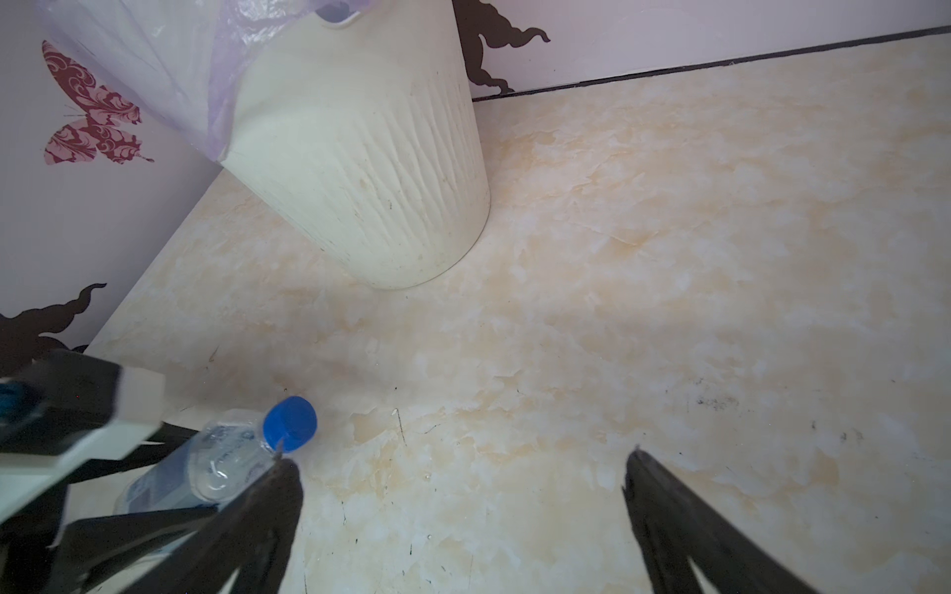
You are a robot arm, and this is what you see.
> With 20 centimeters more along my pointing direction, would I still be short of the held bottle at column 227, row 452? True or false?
false
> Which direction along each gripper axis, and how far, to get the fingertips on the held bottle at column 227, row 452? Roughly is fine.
The gripper should go 16 centimeters left, 11 centimeters down and 10 centimeters forward.
